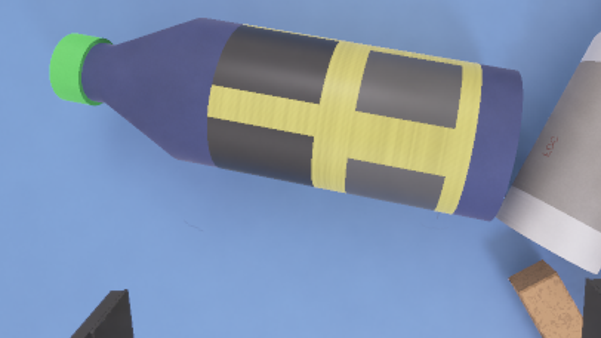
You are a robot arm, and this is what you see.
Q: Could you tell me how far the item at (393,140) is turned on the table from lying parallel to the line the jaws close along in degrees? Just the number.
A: 12
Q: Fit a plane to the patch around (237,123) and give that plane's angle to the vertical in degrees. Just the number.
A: 71
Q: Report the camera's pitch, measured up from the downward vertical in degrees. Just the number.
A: 12
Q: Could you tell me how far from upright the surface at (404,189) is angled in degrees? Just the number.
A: 42
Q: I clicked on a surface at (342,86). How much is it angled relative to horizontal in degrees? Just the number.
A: 20
